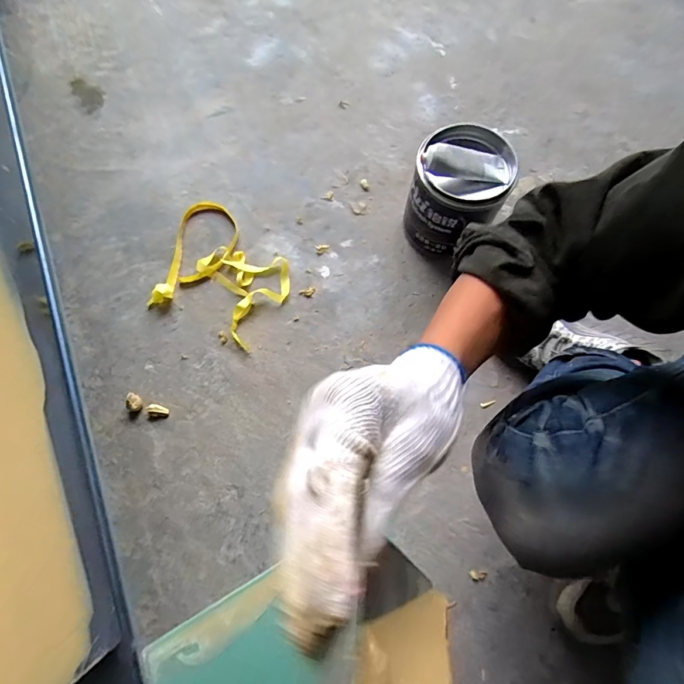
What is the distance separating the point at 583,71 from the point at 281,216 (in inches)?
28.86

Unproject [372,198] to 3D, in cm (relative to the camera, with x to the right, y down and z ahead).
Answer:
(5.9, -27.5, 79.2)

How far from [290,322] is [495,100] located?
66.8cm

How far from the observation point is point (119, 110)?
83.7 centimetres

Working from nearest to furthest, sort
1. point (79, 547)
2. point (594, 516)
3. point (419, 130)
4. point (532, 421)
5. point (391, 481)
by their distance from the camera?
point (391, 481), point (79, 547), point (594, 516), point (532, 421), point (419, 130)

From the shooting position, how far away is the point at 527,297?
0.31 m

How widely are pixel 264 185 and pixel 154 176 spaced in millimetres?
211

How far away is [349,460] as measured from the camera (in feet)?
0.57

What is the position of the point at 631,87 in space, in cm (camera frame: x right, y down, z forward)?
(62.3, -54.9, 88.9)

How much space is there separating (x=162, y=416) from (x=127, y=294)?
229 mm

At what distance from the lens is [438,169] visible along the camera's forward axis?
1.996ft

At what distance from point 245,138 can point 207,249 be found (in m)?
0.26

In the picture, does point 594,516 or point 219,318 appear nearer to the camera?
point 594,516

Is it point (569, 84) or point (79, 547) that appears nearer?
point (79, 547)

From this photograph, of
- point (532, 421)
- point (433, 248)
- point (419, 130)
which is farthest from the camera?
point (419, 130)

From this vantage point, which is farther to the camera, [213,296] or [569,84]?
[569,84]

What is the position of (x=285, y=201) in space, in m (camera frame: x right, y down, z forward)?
(-0.107, -0.264, 0.777)

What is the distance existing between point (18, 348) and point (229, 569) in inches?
19.09

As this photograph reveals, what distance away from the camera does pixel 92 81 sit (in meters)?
0.85

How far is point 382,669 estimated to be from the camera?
196mm

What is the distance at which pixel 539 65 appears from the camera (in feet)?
2.86

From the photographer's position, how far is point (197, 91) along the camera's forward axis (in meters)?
0.86

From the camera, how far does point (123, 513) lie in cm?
61.7
